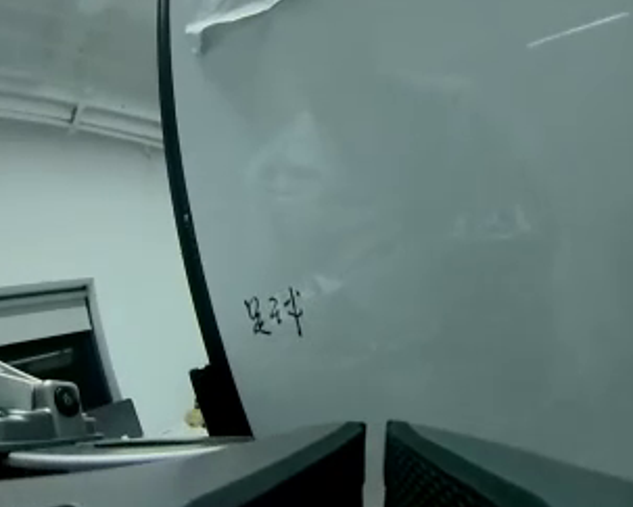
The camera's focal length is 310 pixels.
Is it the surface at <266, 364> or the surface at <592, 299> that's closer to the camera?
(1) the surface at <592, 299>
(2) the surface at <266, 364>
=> (1)
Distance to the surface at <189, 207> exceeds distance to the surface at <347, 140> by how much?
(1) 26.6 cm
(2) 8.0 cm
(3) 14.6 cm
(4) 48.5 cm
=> (2)
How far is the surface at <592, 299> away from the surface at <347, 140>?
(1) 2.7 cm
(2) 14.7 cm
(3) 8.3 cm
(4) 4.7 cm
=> (2)
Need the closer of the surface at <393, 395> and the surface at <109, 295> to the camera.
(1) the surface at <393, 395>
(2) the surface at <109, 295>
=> (1)
